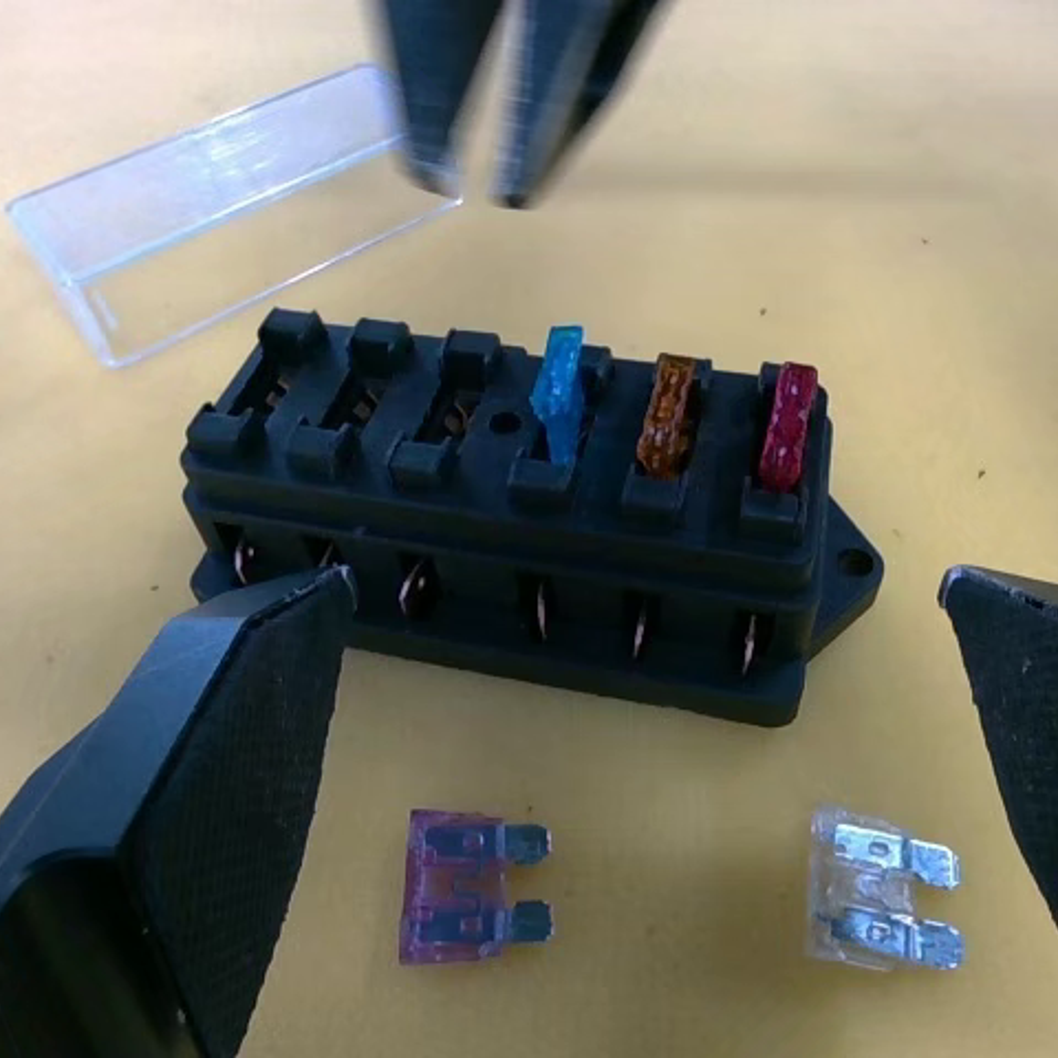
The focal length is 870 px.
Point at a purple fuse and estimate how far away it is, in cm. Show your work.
Pixel: (466, 915)
Edges: (476, 816), (476, 959)
Size in pixels = 959 - 816 = 143 px
Real size: about 1.8 cm
Depth = focal length * real size / size in pixels = 870 * 1.8 / 143 = 11.0 cm
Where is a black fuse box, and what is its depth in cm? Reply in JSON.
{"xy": [519, 530], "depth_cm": 12.5}
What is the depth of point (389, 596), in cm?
14.0
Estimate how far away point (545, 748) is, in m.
0.14
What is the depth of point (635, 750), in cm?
13.5
